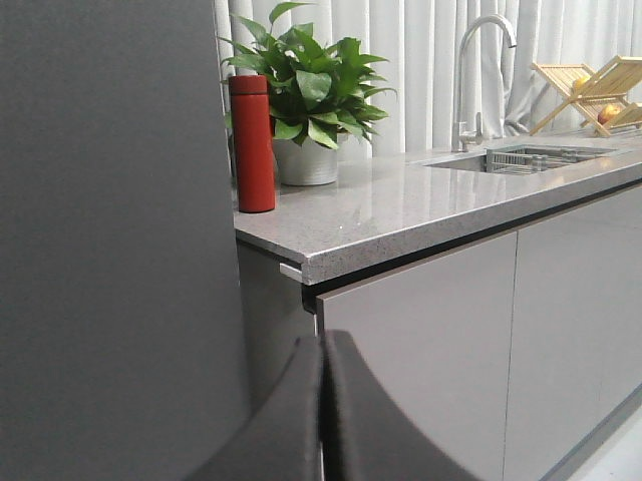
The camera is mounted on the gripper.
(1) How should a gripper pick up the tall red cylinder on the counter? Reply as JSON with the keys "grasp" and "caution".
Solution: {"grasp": "Close the fingers around the middle of its upright body from the side", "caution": "Lift it straight up and avoid knocking the plant beside it"}
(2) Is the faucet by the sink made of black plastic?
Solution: No, the faucet is silver-coloured and looks like metal.
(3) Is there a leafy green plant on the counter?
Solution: Yes, a leafy green plant stands on the counter.
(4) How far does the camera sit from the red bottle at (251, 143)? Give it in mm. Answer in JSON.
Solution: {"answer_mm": 884}
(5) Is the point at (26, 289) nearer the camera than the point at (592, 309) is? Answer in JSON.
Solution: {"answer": true}
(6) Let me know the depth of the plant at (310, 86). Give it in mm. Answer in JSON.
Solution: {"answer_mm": 1030}
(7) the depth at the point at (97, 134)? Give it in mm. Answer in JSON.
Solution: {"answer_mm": 475}
